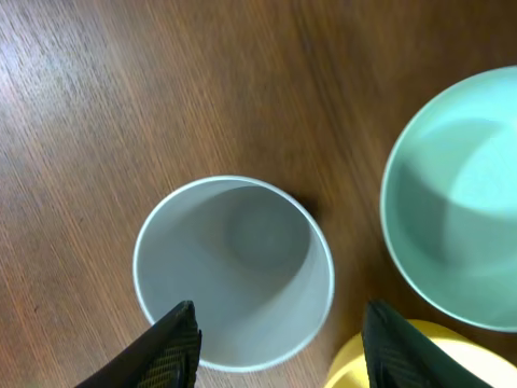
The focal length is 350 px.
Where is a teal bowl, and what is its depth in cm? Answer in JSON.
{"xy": [504, 186], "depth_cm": 20.1}
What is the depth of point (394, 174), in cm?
20.0
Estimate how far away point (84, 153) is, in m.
0.222
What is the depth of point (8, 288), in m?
0.236
